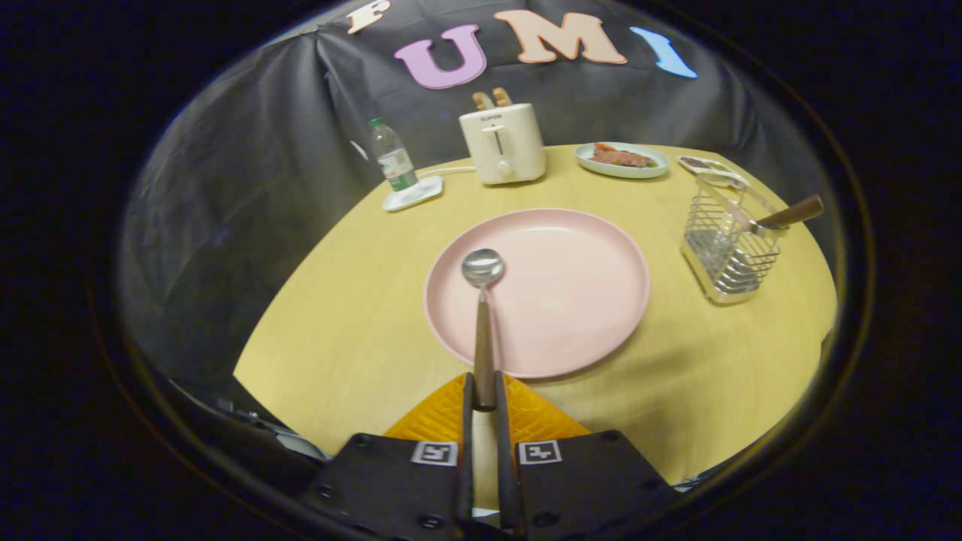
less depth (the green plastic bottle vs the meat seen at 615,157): meat
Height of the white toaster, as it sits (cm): 17.6
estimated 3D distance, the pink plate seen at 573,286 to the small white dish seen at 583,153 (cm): 43.4
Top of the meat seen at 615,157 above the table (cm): 7.2
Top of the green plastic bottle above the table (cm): 22.6
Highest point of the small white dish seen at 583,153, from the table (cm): 6.0
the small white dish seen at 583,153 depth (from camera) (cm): 46.1
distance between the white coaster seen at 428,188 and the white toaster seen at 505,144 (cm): 24.5
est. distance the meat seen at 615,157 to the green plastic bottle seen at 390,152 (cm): 44.9
